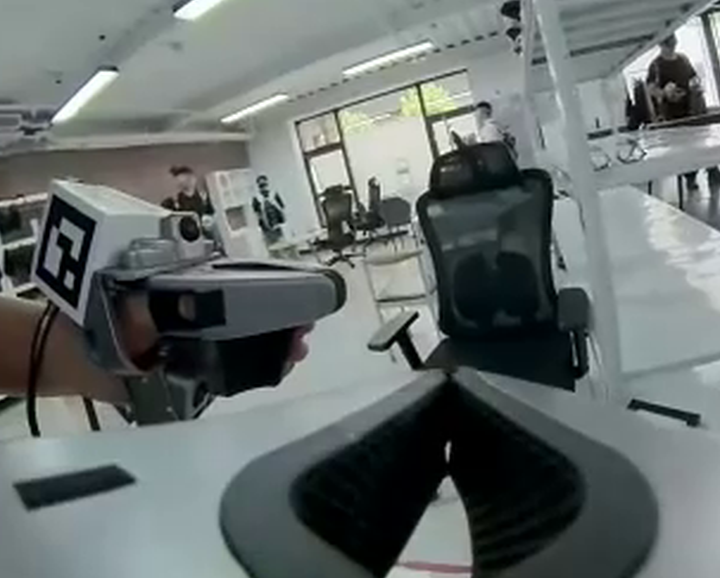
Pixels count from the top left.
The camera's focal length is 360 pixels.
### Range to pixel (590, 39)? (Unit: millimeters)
886 millimeters

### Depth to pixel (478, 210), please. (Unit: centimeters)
119 centimeters

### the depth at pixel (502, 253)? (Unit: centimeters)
117 centimeters

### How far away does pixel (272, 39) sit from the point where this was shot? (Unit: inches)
132 inches

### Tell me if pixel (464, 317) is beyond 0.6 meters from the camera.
Yes

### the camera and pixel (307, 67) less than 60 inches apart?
No

